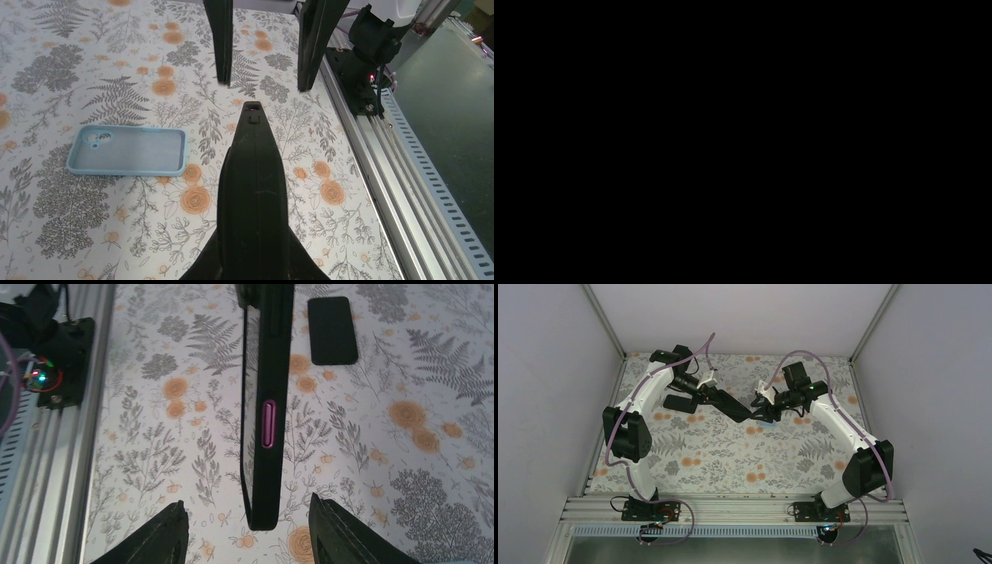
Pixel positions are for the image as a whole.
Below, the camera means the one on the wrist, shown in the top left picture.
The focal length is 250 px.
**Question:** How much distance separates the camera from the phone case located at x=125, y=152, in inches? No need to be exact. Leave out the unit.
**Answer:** 14

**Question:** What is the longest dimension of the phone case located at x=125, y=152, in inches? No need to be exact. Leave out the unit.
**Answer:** 6

